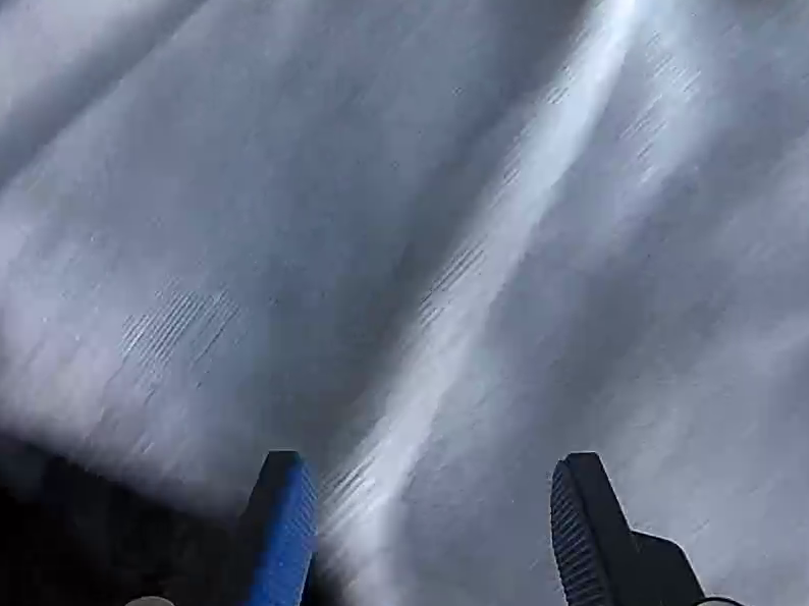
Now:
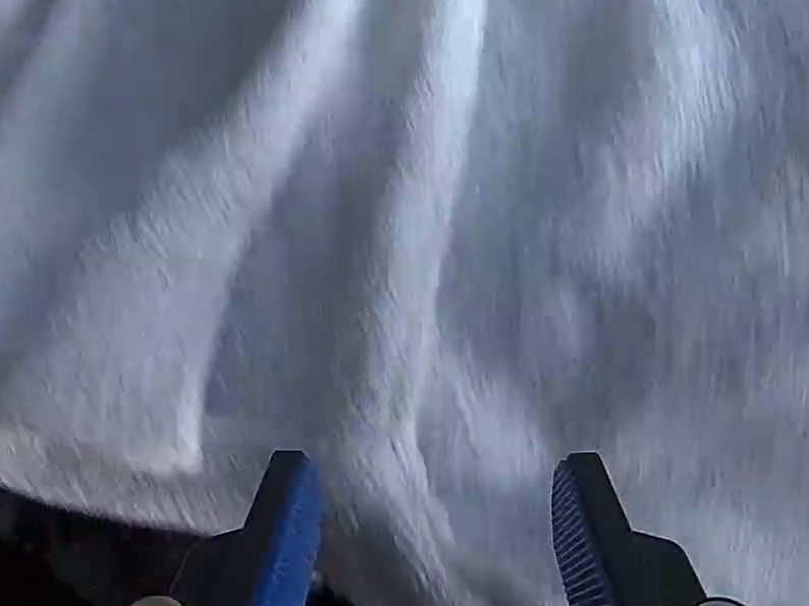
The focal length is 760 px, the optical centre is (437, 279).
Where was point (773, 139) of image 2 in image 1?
[743, 156]
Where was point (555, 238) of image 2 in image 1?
[558, 228]
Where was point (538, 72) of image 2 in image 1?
[550, 93]
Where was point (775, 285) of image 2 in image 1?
[738, 275]
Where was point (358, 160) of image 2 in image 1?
[397, 156]
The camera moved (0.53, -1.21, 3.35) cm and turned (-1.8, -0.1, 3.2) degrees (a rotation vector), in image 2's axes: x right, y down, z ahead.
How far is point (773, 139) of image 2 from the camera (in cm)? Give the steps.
In image 1: (743, 156)
Lens distortion: too large to triangulate
Estimated depth ≈ 15.7 cm
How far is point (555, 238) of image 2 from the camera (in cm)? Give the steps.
In image 1: (558, 228)
Lens distortion: small
Without the rotation = (558, 228) rotated by (1.8, 0.1, -3.2) degrees = (556, 197)
Shift in y = 197 − 238 = -41 px
Pixels from centre = 197 − 279 = -82 px
Depth = (focal length × move down − pixels from centre × move ahead) / shift = (760 × (-1.21) − (-82) × 3.35) / (-41) = (-919.6 − (-274.7)) / (-41) = -644.9 / (-41) = 15.7 cm
